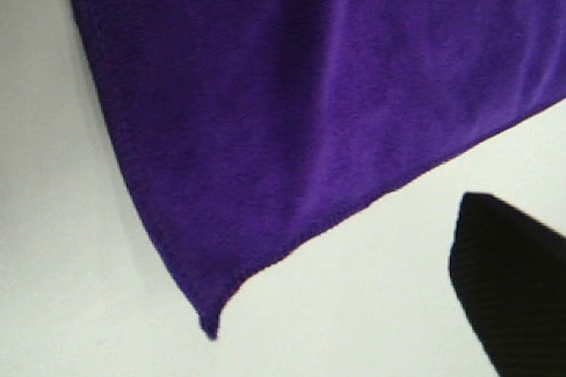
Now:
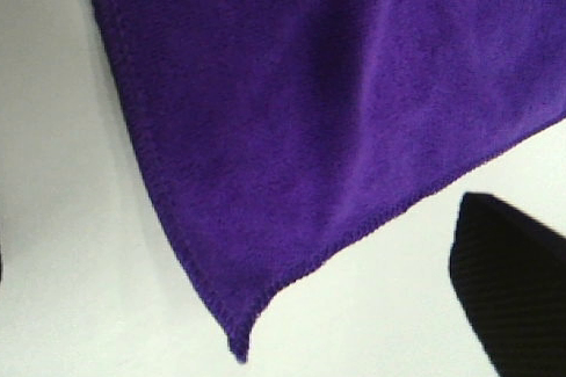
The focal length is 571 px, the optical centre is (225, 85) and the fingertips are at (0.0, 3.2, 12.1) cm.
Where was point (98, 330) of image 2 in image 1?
[79, 309]
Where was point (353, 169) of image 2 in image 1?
[316, 164]
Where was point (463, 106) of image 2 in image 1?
[419, 108]
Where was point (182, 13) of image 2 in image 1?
[154, 16]
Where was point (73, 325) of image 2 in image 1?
[55, 304]
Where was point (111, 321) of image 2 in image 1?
[91, 302]
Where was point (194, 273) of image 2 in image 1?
[167, 255]
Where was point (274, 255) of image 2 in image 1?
[244, 243]
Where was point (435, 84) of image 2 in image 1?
[391, 87]
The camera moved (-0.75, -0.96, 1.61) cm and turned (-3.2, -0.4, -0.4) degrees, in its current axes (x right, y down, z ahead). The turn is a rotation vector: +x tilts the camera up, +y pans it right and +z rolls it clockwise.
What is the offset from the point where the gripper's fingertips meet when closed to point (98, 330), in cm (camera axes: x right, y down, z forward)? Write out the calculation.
Match in image 1: (79, 309)
Lens distortion: small
With the camera's turn undone = (79, 309) rotated by (3.2, 0.4, 0.4) degrees = (85, 272)
Shift in y = 272 - 330 = -58 px
Pixels from centre = 272 - 85 = 187 px
Depth = (focal length · move down - pixels from centre · move ahead) / shift = (571 · (-0.96) - 187 · 1.61) / (-58) = (-548.16 - 301.07) / (-58) = -849.23 / (-58) = 14.6 cm
Right of the camera = (x - centre x) · depth / focal length = (98 - 225) · 14.6 / 571 = -3.2 cm
Down from the camera = (y - centre y) · depth / focal length = (330 - 85) · 14.6 / 571 = 6.3 cm
Offset = (right, down, depth) - fingertips = (-3.2, 6.3, 14.6) - (0.0, 3.2, 12.1) = (-3.2, 3.1, 2.5) cm
Between the fingers? no
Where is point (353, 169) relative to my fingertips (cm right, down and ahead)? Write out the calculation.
Match in image 1: (316, 164)
Lens distortion: small
With the camera's turn undone = (316, 164) rotated by (3.2, 0.4, 0.4) degrees = (319, 132)
Shift in y = 132 - 169 = -37 px
Pixels from centre = 132 - 85 = 47 px
Depth = (focal length · move down - pixels from centre · move ahead) / shift = (571 · (-0.96) - 47 · 1.61) / (-37) = (-548.16 - 75.67) / (-37) = -623.83 / (-37) = 16.9 cm
Right of the camera = (x - centre x) · depth / focal length = (353 - 225) · 16.9 / 571 = 3.8 cm
Down from the camera = (y - centre y) · depth / focal length = (169 - 85) · 16.9 / 571 = 2.5 cm
Offset = (right, down, depth) - fingertips = (3.8, 2.5, 16.9) - (0.0, 3.2, 12.1) = (3.8, -0.7, 4.8) cm
Between the fingers? no
